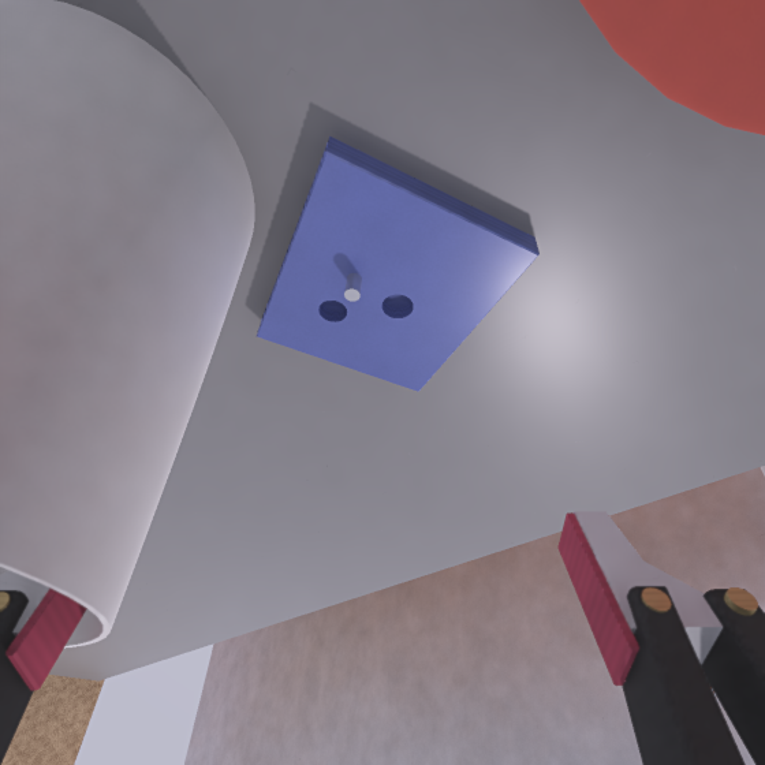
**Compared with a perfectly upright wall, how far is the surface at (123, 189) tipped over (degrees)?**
1

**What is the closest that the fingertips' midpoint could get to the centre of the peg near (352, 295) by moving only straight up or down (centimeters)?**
0.4

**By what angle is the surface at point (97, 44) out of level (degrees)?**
88

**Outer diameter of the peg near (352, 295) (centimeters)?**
0.5

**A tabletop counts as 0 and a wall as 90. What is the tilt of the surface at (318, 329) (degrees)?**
0

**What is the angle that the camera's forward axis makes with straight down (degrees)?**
50

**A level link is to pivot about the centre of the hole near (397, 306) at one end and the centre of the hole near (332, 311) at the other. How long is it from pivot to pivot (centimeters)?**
2.4

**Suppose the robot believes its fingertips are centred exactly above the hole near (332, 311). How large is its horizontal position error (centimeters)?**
1.9

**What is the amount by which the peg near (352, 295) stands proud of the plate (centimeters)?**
0.9

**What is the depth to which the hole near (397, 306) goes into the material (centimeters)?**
0.6

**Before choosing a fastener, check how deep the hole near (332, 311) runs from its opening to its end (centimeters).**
0.6

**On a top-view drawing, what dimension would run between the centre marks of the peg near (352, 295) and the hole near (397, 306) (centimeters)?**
1.9

